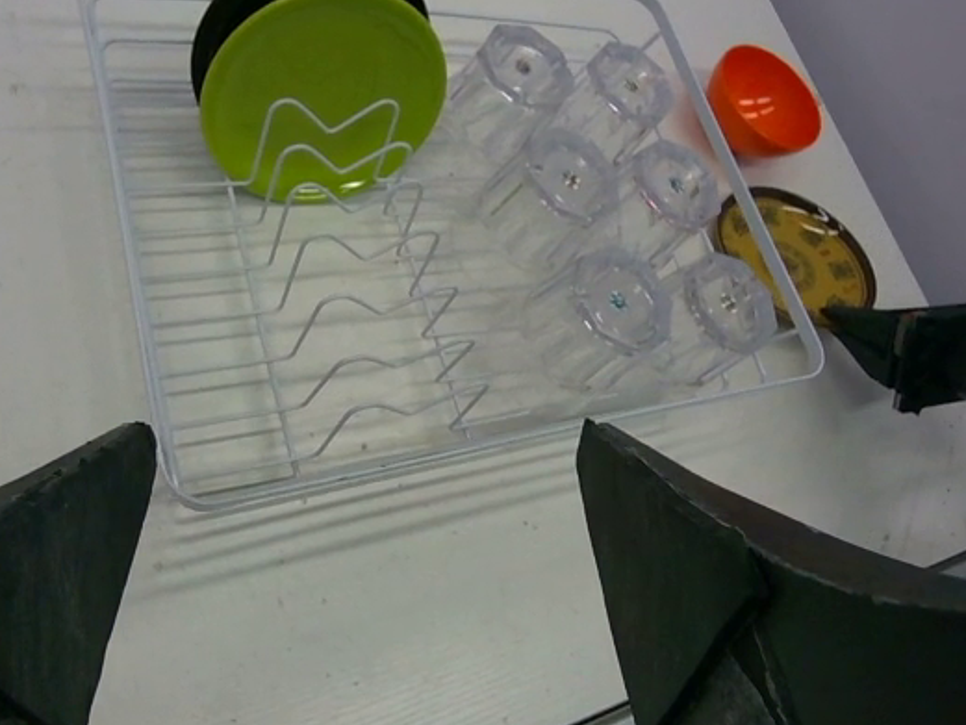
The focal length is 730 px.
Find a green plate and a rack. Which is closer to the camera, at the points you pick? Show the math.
Green plate: pixel (336, 47), depth ≈ 39.3 cm
Rack: pixel (347, 386), depth ≈ 45.2 cm
Comparison: 39.3 < 45.2
Closer to the camera: green plate
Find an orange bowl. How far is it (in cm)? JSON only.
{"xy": [764, 106], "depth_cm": 67.2}
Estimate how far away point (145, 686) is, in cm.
35.6
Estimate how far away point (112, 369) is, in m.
0.41
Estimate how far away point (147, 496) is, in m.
0.15
